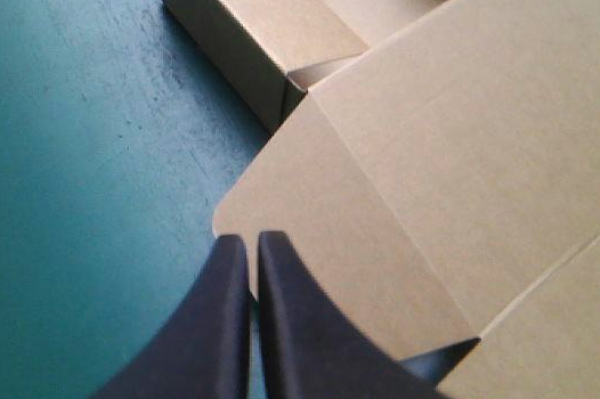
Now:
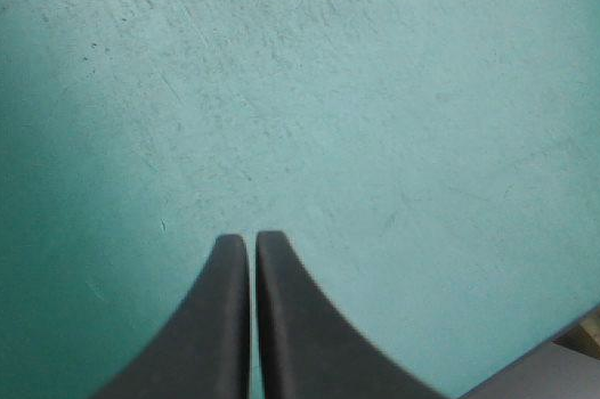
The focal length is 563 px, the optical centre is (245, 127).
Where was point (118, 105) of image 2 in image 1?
[150, 181]
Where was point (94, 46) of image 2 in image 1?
[128, 124]
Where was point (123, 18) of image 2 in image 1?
[155, 97]
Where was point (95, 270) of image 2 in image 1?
[129, 341]
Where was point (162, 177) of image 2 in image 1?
[190, 250]
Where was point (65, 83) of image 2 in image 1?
[102, 160]
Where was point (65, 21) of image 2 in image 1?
[102, 100]
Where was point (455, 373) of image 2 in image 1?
out of view
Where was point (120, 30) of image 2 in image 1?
[152, 108]
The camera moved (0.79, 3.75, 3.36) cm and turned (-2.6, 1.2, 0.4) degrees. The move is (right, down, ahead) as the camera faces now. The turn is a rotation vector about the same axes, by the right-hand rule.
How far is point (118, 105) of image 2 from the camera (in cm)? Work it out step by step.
Match in image 1: (150, 181)
Lens distortion: small
Corrected for the turn = (150, 181) rotated by (2.6, -1.2, -0.4) degrees = (138, 156)
Parallax in y = 156 − 105 = 51 px
Pixels from centre = 156 − 127 = 29 px
Depth = (focal length × move down − pixels from centre × move ahead) ÷ parallax = (563 × 3.75 − 29 × 3.36) ÷ 51 = (2111.25 − 97.44) ÷ 51 = 2013.81 ÷ 51 = 39.5 cm
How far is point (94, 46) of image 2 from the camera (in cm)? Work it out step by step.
Match in image 1: (128, 124)
Lens distortion: small
Corrected for the turn = (128, 124) rotated by (2.6, -1.2, -0.4) degrees = (115, 99)
Parallax in y = 99 − 46 = 53 px
Pixels from centre = 99 − 127 = -28 px
Depth = (focal length × move down − pixels from centre × move ahead) ÷ parallax = (563 × 3.75 − (-28) × 3.36) ÷ 53 = (2111.25 − (-94.08)) ÷ 53 = 2205.33 ÷ 53 = 41.6 cm
